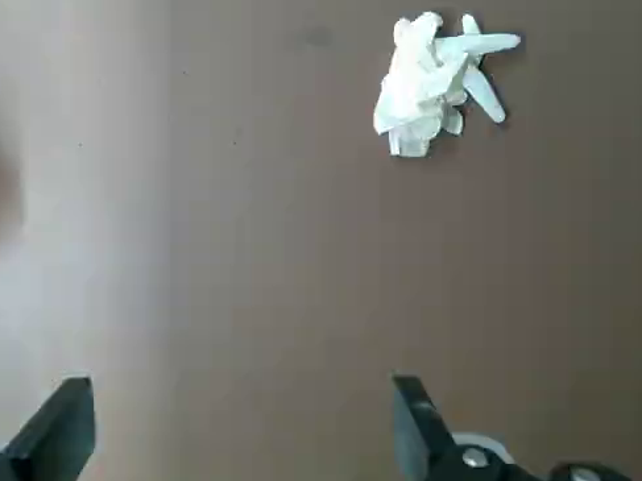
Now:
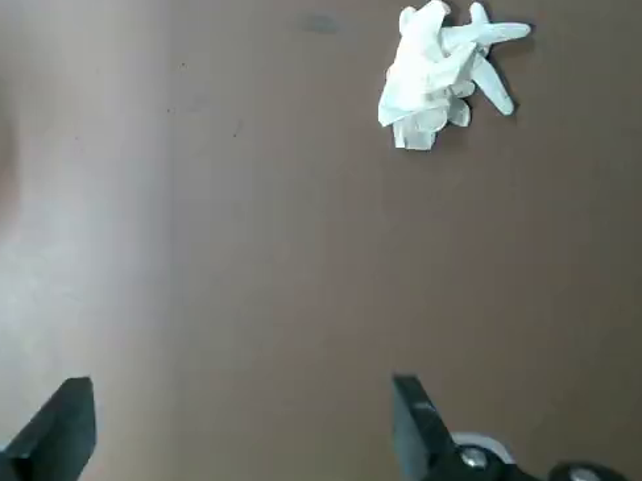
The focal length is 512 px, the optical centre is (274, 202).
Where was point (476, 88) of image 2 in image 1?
[469, 97]
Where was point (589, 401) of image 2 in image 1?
[581, 403]
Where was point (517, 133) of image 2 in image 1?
[509, 141]
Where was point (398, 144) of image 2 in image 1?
[393, 151]
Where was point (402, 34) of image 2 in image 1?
[397, 45]
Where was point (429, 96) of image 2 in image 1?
[422, 105]
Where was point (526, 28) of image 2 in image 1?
[516, 38]
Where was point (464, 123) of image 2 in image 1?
[457, 130]
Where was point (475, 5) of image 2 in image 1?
[466, 17]
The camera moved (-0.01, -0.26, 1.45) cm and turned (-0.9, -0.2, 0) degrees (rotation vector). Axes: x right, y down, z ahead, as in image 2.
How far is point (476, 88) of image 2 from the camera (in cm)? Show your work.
Match in image 1: (469, 97)
Lens distortion: small
Without the rotation = (469, 97) rotated by (0.9, 0.2, 0) degrees = (472, 88)
Shift in x = 472 − 476 = -4 px, too small to triangulate
Estimated depth ≈ 56.9 cm
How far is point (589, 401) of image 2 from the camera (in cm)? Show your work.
Match in image 1: (581, 403)
Lens distortion: small
Without the rotation = (581, 403) rotated by (0.9, 0.2, 0) degrees = (582, 394)
Shift in x = 582 − 589 = -7 px, too small to triangulate
Estimated depth ≈ 60.5 cm
